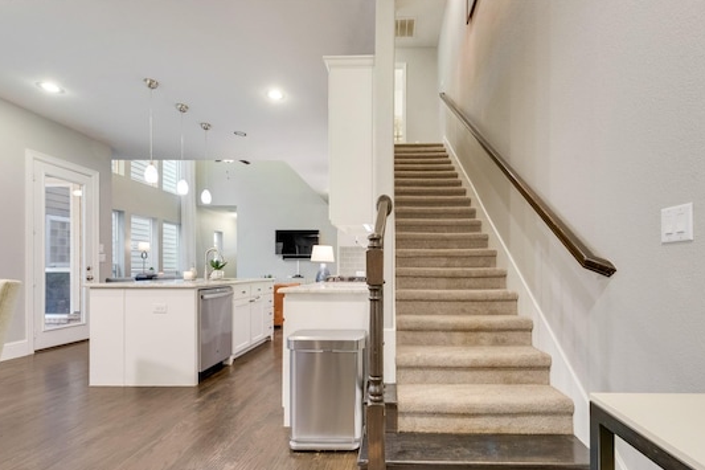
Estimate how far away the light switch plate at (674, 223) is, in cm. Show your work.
Opposite edges: (677, 204), (677, 242)
Physical span ≈ 12.7 cm
Span in pixels = 242 - 204 = 38 px
Focal length ≈ 390 px
Depth = focal length * physical span / span in pixels = 390 * 12.7 / 38 = 130.3 cm
